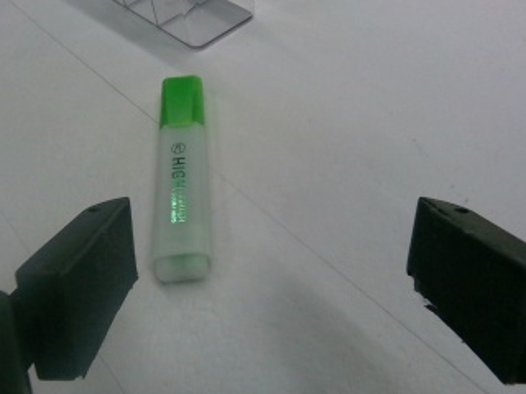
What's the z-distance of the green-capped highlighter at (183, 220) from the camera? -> About 15.5 cm.
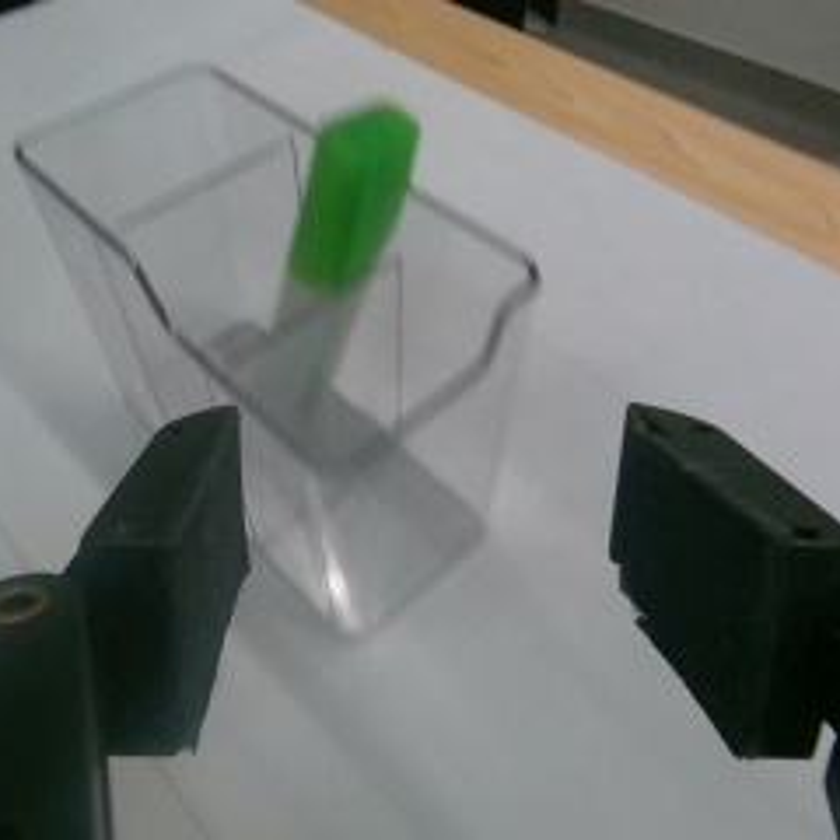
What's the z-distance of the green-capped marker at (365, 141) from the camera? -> About 15.7 cm.
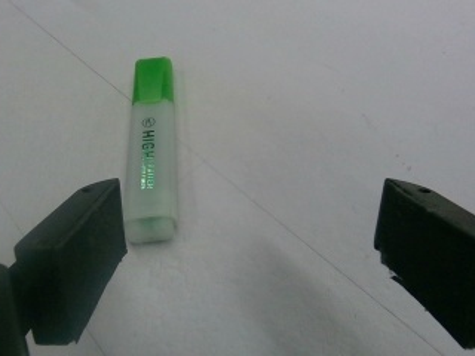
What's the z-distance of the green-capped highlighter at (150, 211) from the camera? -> About 14.7 cm.
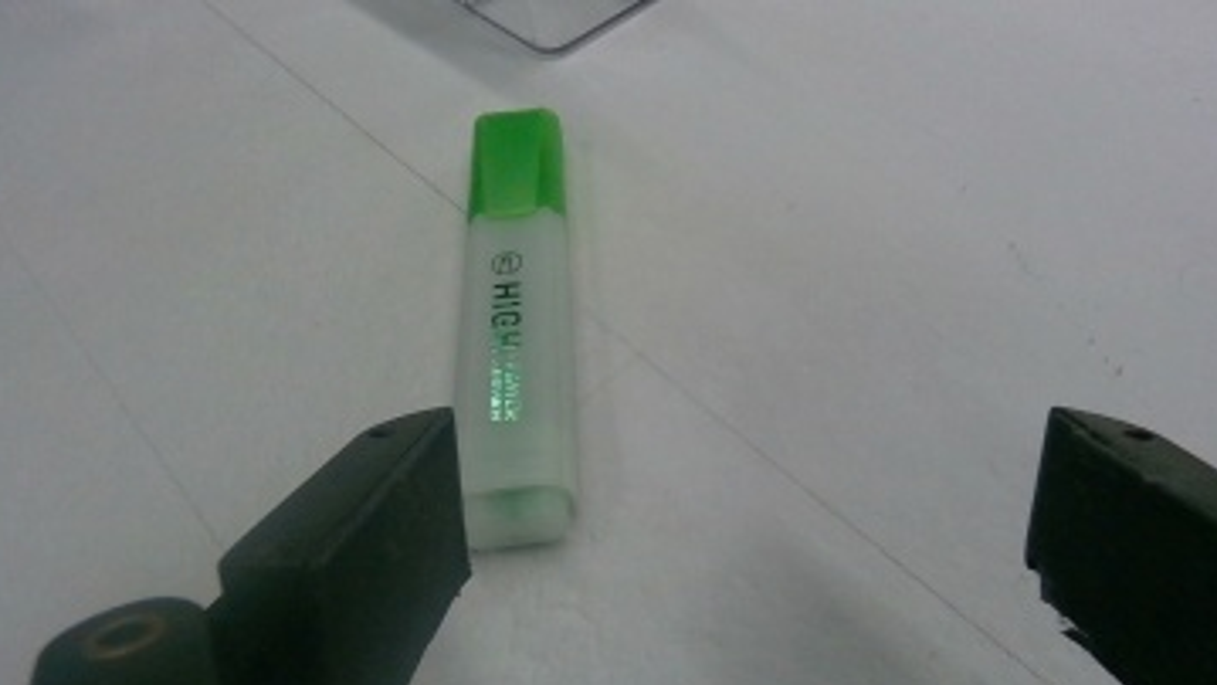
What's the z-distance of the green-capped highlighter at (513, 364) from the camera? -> About 15.4 cm.
